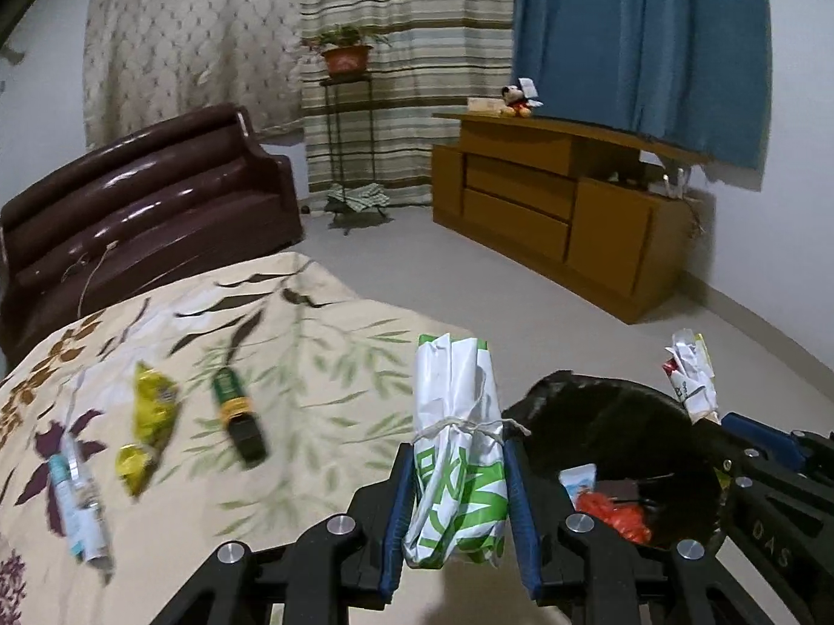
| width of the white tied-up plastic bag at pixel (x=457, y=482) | 2.7 centimeters |
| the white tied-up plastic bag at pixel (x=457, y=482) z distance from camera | 9.9 centimeters |
